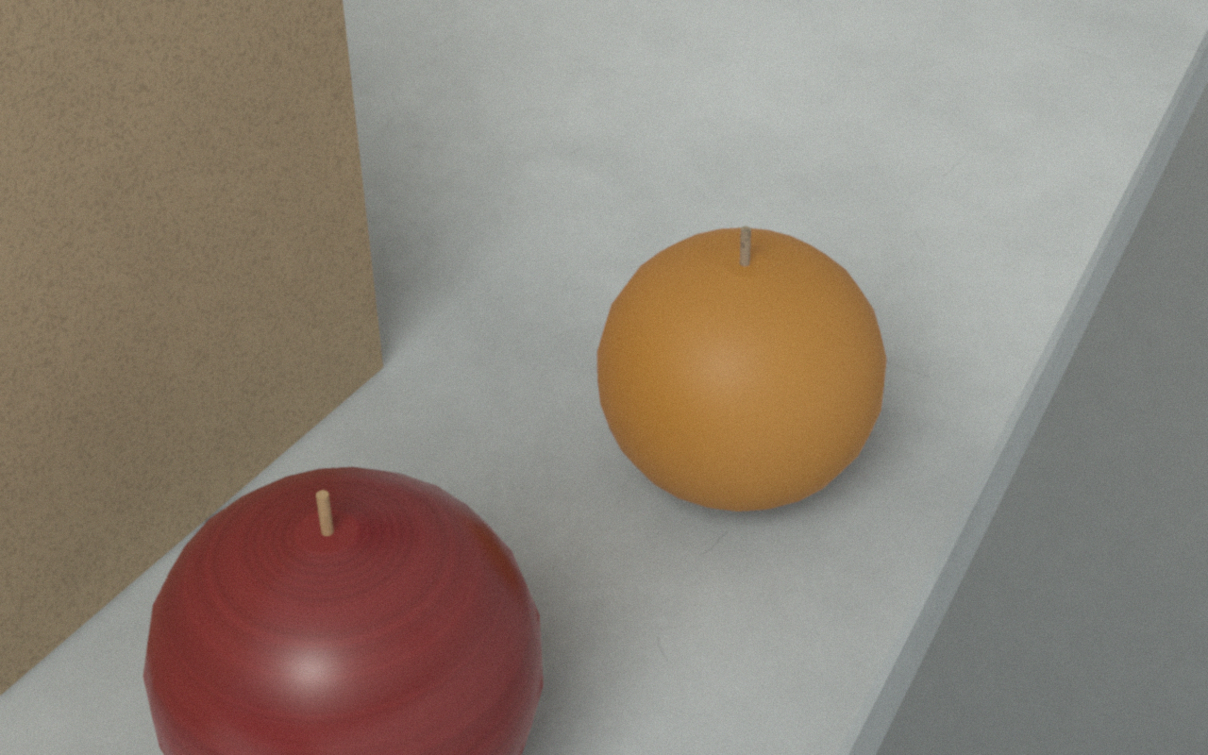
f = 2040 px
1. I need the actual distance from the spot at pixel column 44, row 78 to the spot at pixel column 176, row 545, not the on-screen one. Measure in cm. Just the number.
14.2
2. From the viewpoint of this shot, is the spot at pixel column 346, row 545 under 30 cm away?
no
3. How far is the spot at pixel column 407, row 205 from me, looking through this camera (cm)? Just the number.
62.8
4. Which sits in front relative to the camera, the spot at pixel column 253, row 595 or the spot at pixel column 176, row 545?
spot at pixel column 253, row 595
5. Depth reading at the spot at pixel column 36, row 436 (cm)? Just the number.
45.6
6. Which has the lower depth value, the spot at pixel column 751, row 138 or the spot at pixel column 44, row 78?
spot at pixel column 44, row 78
